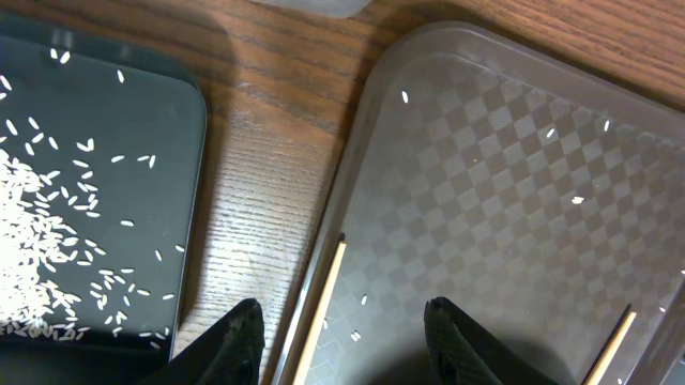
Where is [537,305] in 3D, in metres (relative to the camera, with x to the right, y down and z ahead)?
(0.140, 0.081, 0.250)

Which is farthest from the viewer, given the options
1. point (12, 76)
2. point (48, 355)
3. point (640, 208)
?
point (640, 208)

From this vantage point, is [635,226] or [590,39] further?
[635,226]

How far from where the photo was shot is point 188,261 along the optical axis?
8.13 inches

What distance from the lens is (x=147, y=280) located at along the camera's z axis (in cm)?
20.2

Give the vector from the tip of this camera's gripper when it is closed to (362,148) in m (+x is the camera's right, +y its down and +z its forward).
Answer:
(0.011, -0.060, 0.106)

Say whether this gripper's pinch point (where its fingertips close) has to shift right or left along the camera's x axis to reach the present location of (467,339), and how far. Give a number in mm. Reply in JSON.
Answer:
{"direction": "right", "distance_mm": 25}

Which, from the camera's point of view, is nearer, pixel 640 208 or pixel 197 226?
pixel 197 226

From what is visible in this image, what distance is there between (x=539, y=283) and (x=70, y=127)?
304 millimetres

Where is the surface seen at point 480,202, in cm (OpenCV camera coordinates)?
(8.6, 0.6, 22.2)

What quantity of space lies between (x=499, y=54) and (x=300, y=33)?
0.113m

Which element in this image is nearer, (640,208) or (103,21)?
(103,21)

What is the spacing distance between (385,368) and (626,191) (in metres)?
0.207

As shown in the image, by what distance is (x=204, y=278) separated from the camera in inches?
8.30

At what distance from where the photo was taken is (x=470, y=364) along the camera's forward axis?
0.214ft

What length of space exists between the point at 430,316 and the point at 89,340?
8.58 inches

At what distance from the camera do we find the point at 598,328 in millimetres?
264

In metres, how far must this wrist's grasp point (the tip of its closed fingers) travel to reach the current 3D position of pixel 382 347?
0.164

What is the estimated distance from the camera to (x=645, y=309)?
0.872ft

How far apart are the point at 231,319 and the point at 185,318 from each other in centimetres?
16.4

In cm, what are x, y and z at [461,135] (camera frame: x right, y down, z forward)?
(7.0, -3.5, 20.9)

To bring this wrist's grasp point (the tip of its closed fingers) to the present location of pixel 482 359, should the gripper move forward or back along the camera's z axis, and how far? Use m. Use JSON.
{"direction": "back", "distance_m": 0.034}

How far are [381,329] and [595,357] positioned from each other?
0.181 meters

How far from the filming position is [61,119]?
17.4cm

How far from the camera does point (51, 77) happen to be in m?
0.169

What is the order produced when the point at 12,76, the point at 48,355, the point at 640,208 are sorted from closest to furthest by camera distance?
the point at 12,76 → the point at 48,355 → the point at 640,208

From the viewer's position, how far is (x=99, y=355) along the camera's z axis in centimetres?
20.5
